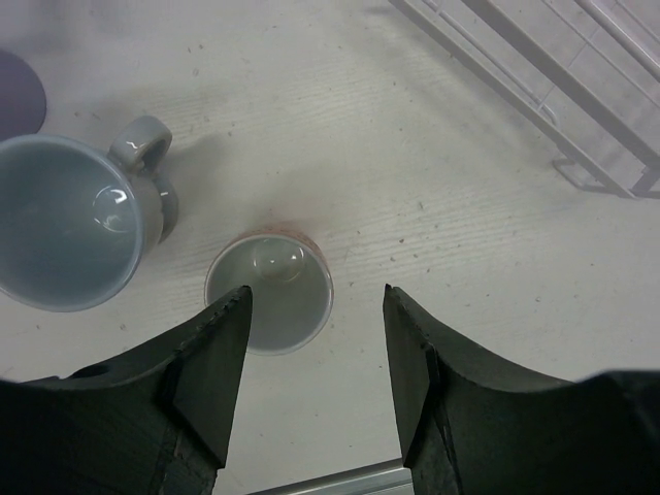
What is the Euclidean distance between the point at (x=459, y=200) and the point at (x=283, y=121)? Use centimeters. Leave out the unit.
14.0
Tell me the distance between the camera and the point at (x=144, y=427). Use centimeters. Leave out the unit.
7.0
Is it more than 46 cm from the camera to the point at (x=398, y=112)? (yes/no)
no
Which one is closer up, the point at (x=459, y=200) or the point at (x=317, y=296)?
point at (x=317, y=296)
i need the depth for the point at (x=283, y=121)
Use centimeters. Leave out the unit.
27.8
